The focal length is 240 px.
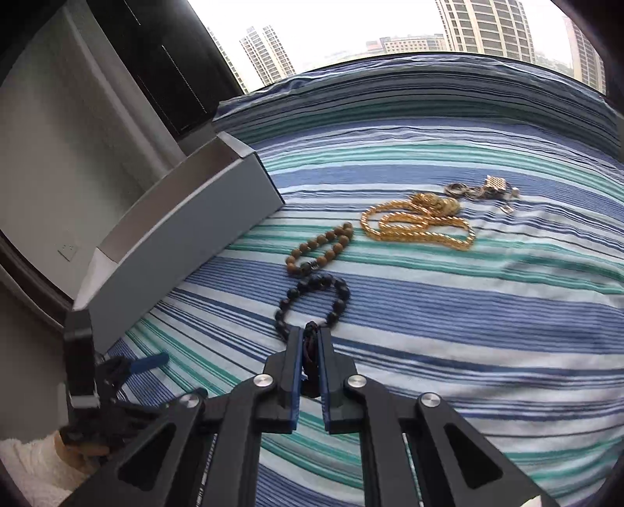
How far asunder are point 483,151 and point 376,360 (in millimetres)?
345

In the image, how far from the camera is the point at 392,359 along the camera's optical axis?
0.17 metres

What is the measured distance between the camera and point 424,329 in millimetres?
174

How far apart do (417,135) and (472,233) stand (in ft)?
0.81

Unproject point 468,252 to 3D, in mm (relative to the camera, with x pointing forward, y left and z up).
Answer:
(195, -155, 16)

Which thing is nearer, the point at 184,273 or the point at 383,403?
the point at 383,403

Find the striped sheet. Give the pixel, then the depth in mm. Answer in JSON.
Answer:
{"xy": [468, 312], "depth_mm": 166}

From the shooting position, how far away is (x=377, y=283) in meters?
0.22

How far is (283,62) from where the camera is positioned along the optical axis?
1.757 ft

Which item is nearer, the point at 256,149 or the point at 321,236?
the point at 321,236

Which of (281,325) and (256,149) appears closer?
(281,325)

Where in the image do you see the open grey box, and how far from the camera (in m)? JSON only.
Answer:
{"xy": [187, 234], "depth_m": 0.301}

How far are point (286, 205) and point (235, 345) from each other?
21.3cm

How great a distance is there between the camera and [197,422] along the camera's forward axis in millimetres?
55

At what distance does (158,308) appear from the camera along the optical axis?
1.080ft

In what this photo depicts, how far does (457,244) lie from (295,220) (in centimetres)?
20.6

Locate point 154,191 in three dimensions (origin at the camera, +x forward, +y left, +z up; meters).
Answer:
(0.477, 0.381, 0.188)

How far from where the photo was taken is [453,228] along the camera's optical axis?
217 millimetres

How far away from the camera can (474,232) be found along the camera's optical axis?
202mm
